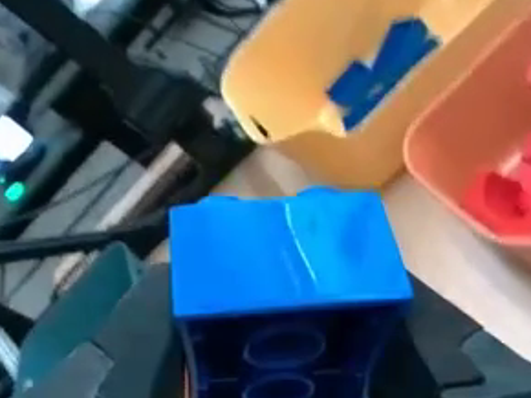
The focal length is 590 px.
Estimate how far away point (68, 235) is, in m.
0.746
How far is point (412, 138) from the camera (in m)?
0.420
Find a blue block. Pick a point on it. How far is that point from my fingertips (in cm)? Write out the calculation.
Where the fingertips would meet: pixel (244, 293), depth: about 10.9 cm
Blue block: pixel (292, 287), depth: about 7.7 cm
Ahead = object depth - fingertip depth = 7.7 - 10.9 = -3.2 cm
Right of the fingertips: about 0.3 cm
Down from the fingertips: about -0.6 cm
Total distance = sqrt(ahead^2 + right^2 + down^2) = sqrt((-3.2)^2 + 0.3^2 + (-0.6)^2) = 3.3 cm
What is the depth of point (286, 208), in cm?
8.5
